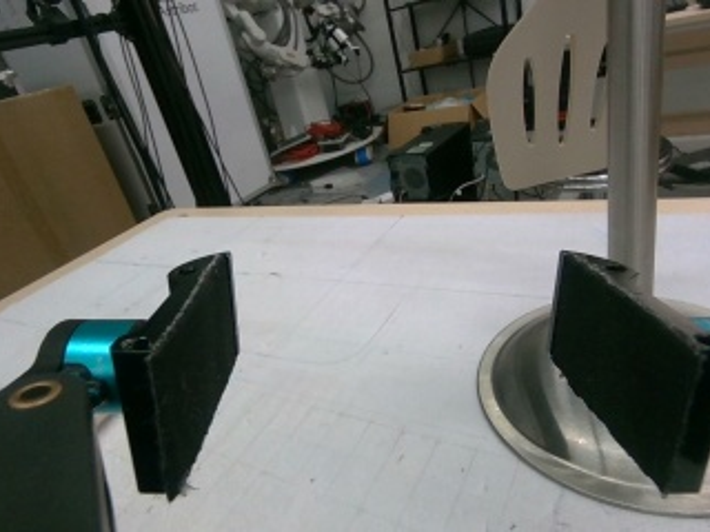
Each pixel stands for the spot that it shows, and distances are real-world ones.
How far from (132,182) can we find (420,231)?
2102 millimetres

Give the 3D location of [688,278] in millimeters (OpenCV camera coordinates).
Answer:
(203, 7, 296)

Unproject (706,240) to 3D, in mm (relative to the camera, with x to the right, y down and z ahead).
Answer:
(237, -17, 328)

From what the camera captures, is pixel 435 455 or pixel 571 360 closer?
pixel 571 360

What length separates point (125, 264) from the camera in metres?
0.573

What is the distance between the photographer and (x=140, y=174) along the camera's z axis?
223.7cm

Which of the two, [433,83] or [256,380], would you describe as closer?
[256,380]

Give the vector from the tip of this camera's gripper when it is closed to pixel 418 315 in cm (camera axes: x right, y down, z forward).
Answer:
(3.7, 2.6, 22.0)

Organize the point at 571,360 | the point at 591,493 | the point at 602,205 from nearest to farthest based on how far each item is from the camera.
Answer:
the point at 571,360, the point at 591,493, the point at 602,205

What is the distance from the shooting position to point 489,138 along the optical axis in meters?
1.702

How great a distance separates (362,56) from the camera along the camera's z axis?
3.314 meters

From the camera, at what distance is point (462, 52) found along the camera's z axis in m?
2.959

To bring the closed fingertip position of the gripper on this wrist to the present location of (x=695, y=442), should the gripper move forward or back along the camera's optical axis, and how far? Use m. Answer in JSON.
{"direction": "back", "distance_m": 0.044}

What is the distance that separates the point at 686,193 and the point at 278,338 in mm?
1856

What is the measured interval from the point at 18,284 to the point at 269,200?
136.4cm

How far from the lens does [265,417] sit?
0.280 m

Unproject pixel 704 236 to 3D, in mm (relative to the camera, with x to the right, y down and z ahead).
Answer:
(238, -21, 332)

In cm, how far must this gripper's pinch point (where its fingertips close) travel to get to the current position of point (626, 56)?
14.1

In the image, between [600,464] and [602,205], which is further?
[602,205]

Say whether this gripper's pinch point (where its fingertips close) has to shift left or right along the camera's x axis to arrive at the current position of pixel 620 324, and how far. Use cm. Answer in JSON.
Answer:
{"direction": "right", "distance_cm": 3.9}

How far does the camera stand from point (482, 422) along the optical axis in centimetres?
23.9

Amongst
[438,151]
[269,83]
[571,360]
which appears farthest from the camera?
[269,83]

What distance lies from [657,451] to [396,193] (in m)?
1.798

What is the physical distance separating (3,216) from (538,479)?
2.084m

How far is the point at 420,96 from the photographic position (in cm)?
330.1

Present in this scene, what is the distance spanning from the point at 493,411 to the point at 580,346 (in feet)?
0.516

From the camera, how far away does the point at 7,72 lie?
2.004 metres
